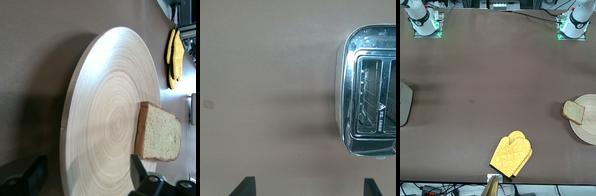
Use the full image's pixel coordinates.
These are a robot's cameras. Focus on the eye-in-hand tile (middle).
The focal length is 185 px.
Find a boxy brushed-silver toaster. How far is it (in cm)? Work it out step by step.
Pixel: (382, 91)
Edges: (374, 156), (385, 24)
Apparent size = sqrt((385 - 374)^2 + (156 - 24)^2) = 132 px
True size: about 24.7 cm
Distance = focal length * true size / apparent size = 185 * 24.7 / 132 = 34.6 cm
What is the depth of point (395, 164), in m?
0.585
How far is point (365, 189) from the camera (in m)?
0.145
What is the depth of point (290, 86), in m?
0.518
